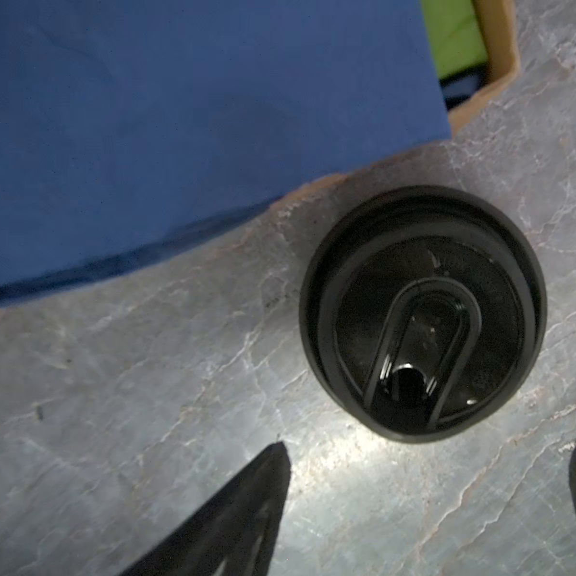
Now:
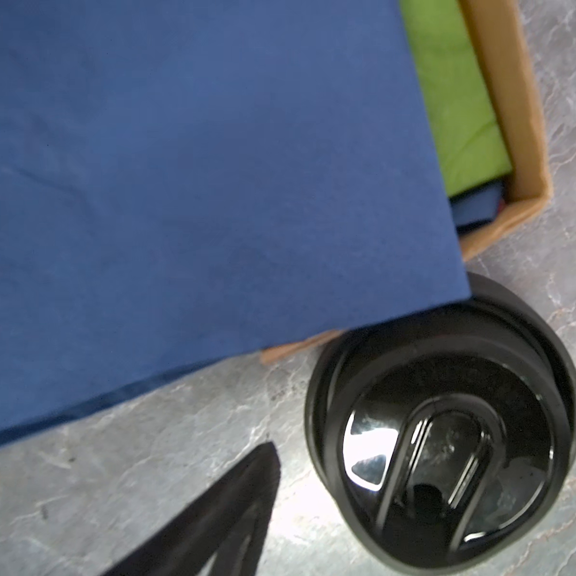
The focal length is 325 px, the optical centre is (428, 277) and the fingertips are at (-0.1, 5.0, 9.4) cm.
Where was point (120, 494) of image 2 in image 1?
[117, 396]
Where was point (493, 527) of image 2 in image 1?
[468, 404]
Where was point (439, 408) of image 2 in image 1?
[423, 289]
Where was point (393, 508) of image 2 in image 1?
[380, 390]
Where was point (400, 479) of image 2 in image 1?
[387, 360]
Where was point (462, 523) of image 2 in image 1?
[442, 398]
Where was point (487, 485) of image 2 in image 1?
[463, 366]
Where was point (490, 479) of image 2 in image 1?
[466, 360]
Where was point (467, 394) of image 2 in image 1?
[447, 279]
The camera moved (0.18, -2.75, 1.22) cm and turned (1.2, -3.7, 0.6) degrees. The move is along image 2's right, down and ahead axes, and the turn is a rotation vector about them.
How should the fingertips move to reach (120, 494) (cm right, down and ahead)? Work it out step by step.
Match in image 1: (117, 396)
Lens distortion: small
With the camera's turn undone = (117, 396) rotated by (-1.2, 3.7, -0.6) degrees = (154, 400)
Parallax in y = 400 − 494 = -94 px
Pixels from centre = 400 − 277 = 123 px
Depth = (focal length × move down − pixels from centre × move ahead) ÷ parallax = (325 × (-2.75) − 123 × 1.22) ÷ (-94) = (-893.75 − 150.06) ÷ (-94) = -1043.81 ÷ (-94) = 11.1 cm
Right of the camera ≈ -10.6 cm
Down from the camera ≈ 7.0 cm
From the fingertips = (right, down, depth) − fingertips = (-10.6, 7.0, 11.1) − (-0.1, 5.0, 9.4) = (-10.5, 2.0, 1.7) cm
Would the fingertips close on that exact spot? no
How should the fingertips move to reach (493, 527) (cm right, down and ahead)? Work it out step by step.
Match in image 1: (468, 404)
Lens distortion: small
With the camera's turn undone = (468, 404) rotated by (-1.2, 3.7, -0.6) degrees = (491, 413)
Parallax in y = 413 − 527 = -114 px
Pixels from centre = 413 − 277 = 136 px
Depth = (focal length × move down − pixels from centre × move ahead) ÷ parallax = (325 × (-2.75) − 136 × 1.22) ÷ (-114) = (-893.75 − 165.92) ÷ (-114) = -1059.67 ÷ (-114) = 9.3 cm
Right of the camera ≈ 1.9 cm
Down from the camera ≈ 6.7 cm
From the fingertips = (right, down, depth) − fingertips = (1.9, 6.7, 9.3) − (-0.1, 5.0, 9.4) = (2.0, 1.7, -0.1) cm
Would the fingertips close on that exact spot? maybe
